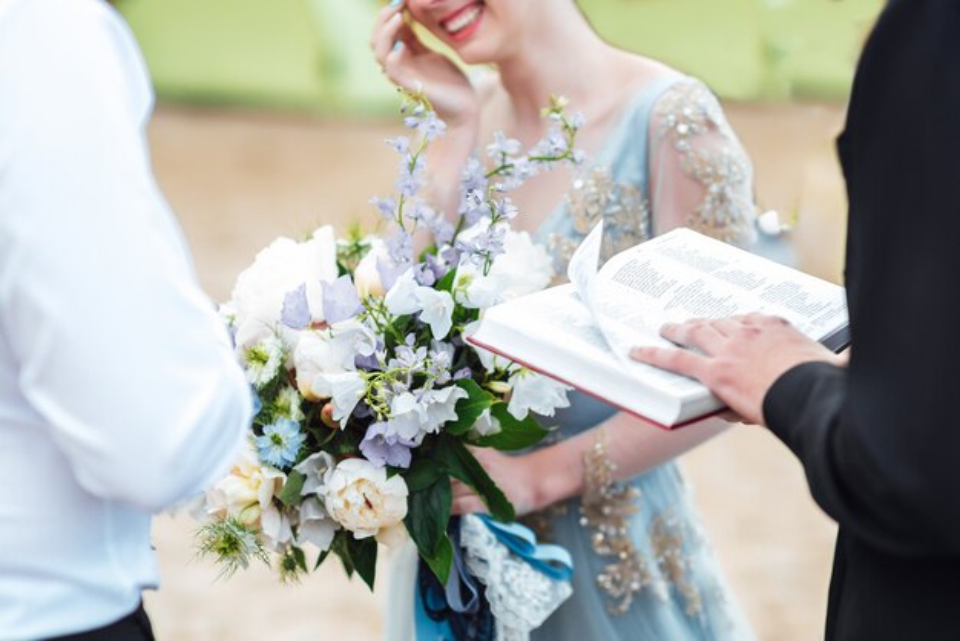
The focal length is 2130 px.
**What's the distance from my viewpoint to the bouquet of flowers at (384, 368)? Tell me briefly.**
2.04 m.

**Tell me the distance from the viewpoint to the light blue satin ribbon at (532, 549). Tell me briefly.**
Estimated at 2.26 m.

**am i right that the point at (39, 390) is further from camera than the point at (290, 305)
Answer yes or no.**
No

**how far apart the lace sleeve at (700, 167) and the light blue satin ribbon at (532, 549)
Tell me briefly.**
Just about 0.47 m.

